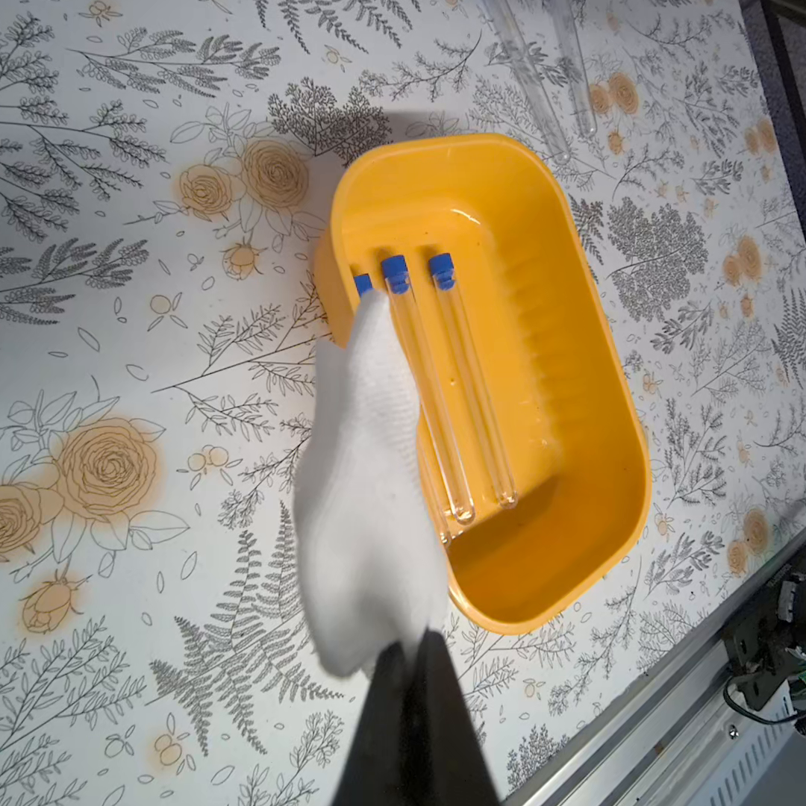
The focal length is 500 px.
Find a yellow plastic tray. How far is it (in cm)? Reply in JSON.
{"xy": [466, 195], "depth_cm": 33.6}
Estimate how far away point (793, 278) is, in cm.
58.0
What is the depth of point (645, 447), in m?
0.31
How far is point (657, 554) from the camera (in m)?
0.40
